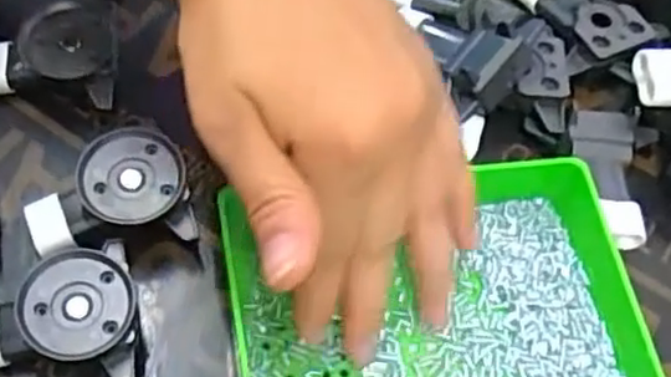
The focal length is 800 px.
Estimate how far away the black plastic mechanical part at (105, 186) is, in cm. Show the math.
Edge pixels: (23, 215), (196, 216)
Real size ≈ 7.2 cm
Apparent size = √((196 − 23)² + (216 − 215)²) = 173 px
Distance from the camera = focal length × real size / apparent size = 800 × 7.2 / 173 = 33.3 cm
